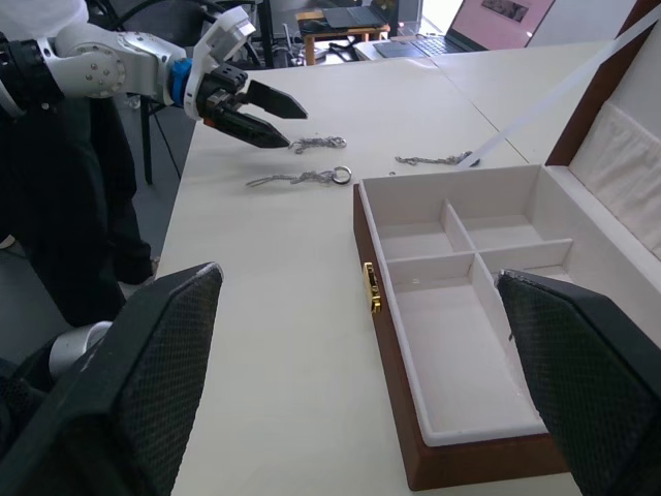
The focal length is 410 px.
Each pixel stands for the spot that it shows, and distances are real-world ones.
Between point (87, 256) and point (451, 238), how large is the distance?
0.795 meters

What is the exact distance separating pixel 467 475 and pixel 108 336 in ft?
0.687

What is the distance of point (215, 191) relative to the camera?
1.428 ft

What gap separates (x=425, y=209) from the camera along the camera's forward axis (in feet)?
1.188

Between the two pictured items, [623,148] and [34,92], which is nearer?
[623,148]

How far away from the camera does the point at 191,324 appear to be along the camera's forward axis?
8.1cm

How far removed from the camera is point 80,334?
42.1 cm

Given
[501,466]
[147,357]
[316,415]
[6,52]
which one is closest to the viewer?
[147,357]

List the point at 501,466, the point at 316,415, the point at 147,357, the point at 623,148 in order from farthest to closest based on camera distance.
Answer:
the point at 623,148 → the point at 316,415 → the point at 501,466 → the point at 147,357

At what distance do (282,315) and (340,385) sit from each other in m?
0.074

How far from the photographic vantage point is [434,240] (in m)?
0.360

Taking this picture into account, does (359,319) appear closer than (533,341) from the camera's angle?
No

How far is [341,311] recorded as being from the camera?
31.1 cm

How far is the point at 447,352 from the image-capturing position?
277mm

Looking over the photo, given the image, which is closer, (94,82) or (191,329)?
(191,329)

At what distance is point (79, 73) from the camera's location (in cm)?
38.0

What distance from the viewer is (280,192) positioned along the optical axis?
1.411 feet

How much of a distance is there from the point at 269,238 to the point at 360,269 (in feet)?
0.309

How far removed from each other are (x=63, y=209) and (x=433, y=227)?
71.4cm

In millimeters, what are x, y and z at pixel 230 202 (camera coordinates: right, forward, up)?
(-103, 421, 53)

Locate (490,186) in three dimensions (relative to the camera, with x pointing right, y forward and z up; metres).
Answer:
(0.143, 0.355, 0.059)

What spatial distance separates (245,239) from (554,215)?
273mm

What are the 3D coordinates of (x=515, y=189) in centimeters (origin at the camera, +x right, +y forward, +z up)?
(16.9, 35.9, 5.7)
